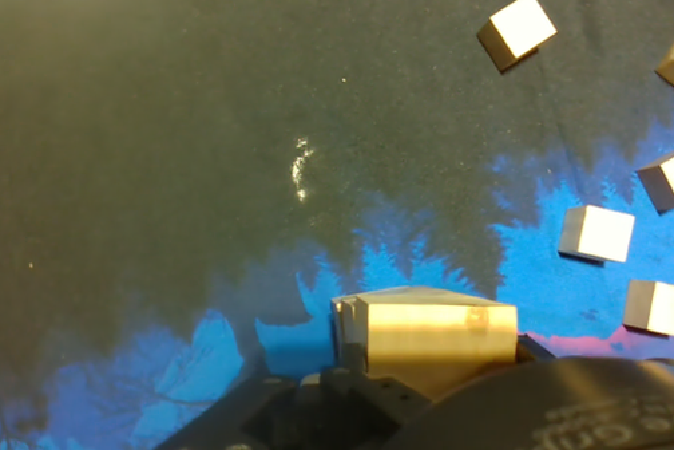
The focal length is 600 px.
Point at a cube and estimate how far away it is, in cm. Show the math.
Pixel: (662, 304)
Opposite edges: (657, 333), (665, 283)
Size in the image = sqrt((665 - 657)^2 + (333 - 283)^2) = 51 px
Physical size ≈ 3.1 cm
Distance = focal length * physical size / size in the image = 600 * 3.1 / 51 = 36.5 cm
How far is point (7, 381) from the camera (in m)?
0.368
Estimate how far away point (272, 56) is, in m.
0.392
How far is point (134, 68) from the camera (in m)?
0.386
